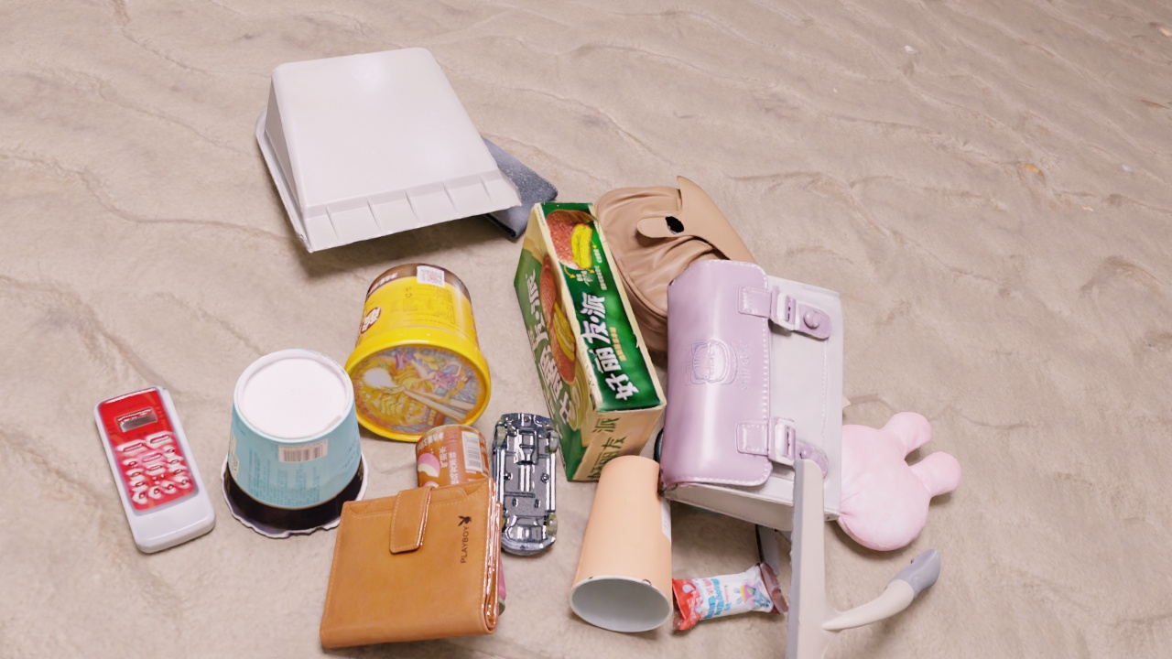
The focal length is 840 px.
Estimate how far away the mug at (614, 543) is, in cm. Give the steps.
Opposite edges: (621, 456), (621, 632)
Actual size ~ 13.9 cm
Apparent size = 632 - 456 = 176 px
Depth = focal length * actual size / apparent size = 840 * 13.9 / 176 = 66.3 cm
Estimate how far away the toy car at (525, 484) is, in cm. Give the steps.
Opposite edges: (525, 413), (525, 556)
Actual size ~ 11.8 cm
Apparent size = 556 - 413 = 143 px
Depth = focal length * actual size / apparent size = 840 * 11.8 / 143 = 69.3 cm
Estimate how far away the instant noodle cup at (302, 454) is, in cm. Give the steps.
Opposite edges: (292, 348), (292, 535)
Actual size ~ 13.9 cm
Apparent size = 535 - 348 = 187 px
Depth = focal length * actual size / apparent size = 840 * 13.9 / 187 = 62.4 cm
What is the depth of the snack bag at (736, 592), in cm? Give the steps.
Opposite edges: (676, 605), (779, 586)
Actual size ~ 8.5 cm
Apparent size = sqrt((779 - 676)**2 + (605 - 586)**2) = 105 px
Depth = focal length * actual size / apparent size = 840 * 8.5 / 105 = 68.0 cm
